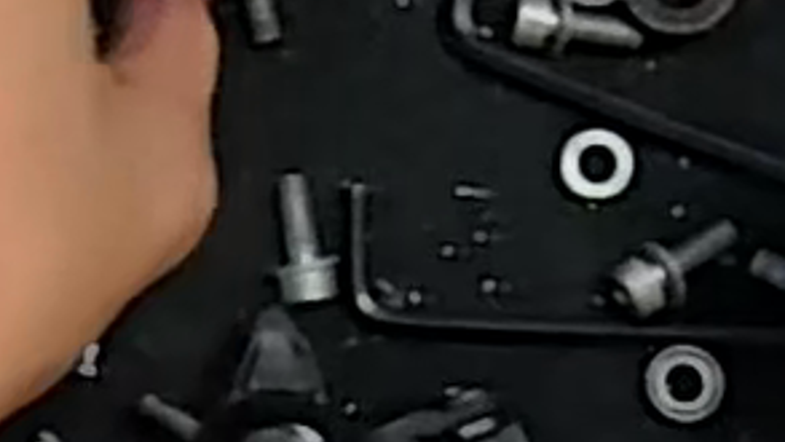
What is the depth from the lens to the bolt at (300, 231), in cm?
29.4
